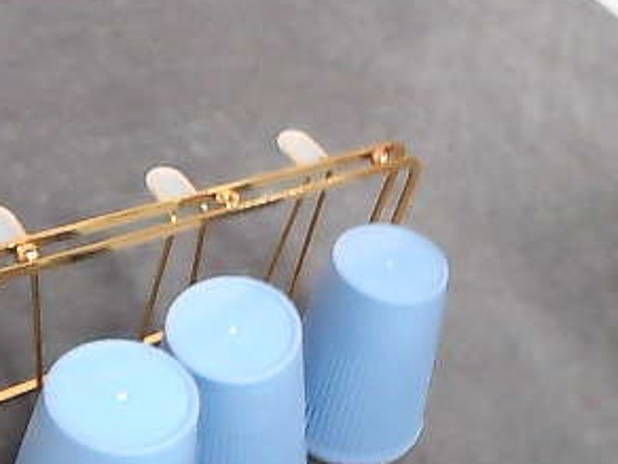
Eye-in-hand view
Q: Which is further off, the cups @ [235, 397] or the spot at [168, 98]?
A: The spot at [168, 98], it's more distant.
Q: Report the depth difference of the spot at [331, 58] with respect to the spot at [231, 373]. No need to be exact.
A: Depth difference is 481 millimeters.
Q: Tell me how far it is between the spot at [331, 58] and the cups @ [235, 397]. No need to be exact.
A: It comes to 528 millimeters.
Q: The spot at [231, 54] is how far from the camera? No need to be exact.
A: About 826 millimeters.
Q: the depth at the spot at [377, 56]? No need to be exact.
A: Depth: 893 millimeters.
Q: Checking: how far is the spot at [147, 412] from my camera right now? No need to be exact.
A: It's about 356 millimeters away.
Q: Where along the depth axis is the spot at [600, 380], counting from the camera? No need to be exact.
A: It's about 660 millimeters away.
